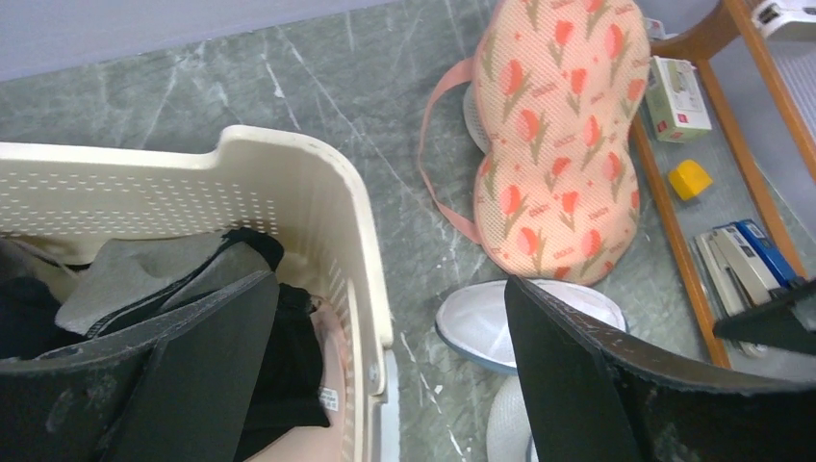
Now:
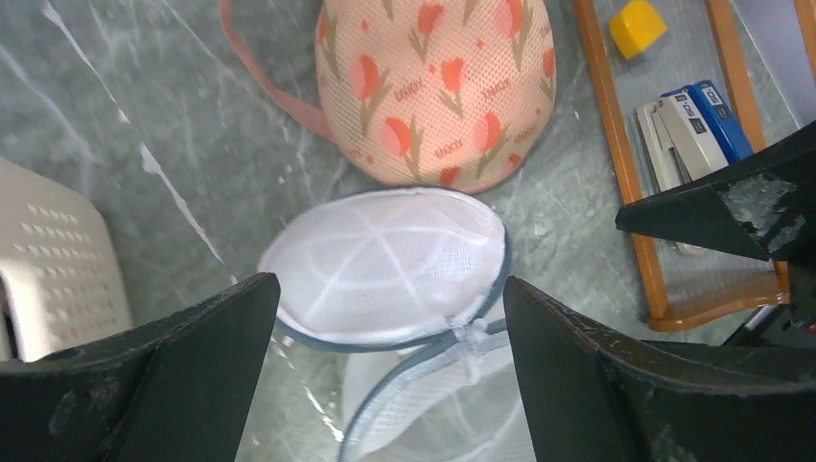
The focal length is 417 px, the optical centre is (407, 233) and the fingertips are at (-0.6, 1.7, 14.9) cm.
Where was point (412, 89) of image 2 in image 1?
[541, 210]
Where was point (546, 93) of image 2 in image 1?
[632, 219]
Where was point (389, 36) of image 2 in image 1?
[532, 174]
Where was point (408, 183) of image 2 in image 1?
[531, 276]
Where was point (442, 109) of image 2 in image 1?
[560, 224]
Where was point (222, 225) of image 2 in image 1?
[397, 294]
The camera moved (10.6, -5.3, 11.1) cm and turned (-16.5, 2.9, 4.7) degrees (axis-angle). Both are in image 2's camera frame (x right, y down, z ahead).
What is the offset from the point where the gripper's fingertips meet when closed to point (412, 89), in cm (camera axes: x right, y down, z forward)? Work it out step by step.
In image 1: (541, 210)
Lens distortion: small
Without the rotation = (541, 210) rotated by (16.5, -2.9, -4.7) degrees = (518, 75)
Parallax in x = 518 - 412 = 106 px
Pixels from centre = 518 - 407 = 111 px
Depth = (focal length · move right - pixels from centre · move ahead) / parallax = (417 · 10.6 - 111 · 11.1) / 106 = (4420.2 - 1232.1) / 106 = 3188.1 / 106 = 30.1 cm
Right of the camera = (x - centre x) · depth / focal length = (412 - 407) · 30.1 / 417 = 0.4 cm
Down from the camera = (y - centre y) · depth / focal length = (89 - 233) · 30.1 / 417 = -10.4 cm
Offset = (right, down, depth) - fingertips = (0.4, -10.4, 30.1) - (-0.6, 1.7, 14.9) = (1.0, -12.1, 15.2) cm
Is that point where the fingertips would close? no
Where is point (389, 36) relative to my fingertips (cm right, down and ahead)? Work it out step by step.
In image 1: (532, 174)
Lens distortion: small
Without the rotation = (532, 174) rotated by (16.5, -2.9, -4.7) degrees = (509, 34)
Parallax in x = 509 - 389 = 120 px
Pixels from centre = 509 - 407 = 102 px
Depth = (focal length · move right - pixels from centre · move ahead) / parallax = (417 · 10.6 - 102 · 11.1) / 120 = (4420.2 - 1132.2) / 120 = 3288 / 120 = 27.4 cm
Right of the camera ≈ -1.2 cm
Down from the camera ≈ -13.1 cm
Offset = (right, down, depth) - fingertips = (-1.2, -13.1, 27.4) - (-0.6, 1.7, 14.9) = (-0.6, -14.8, 12.5) cm
Is that point where the fingertips would close? no
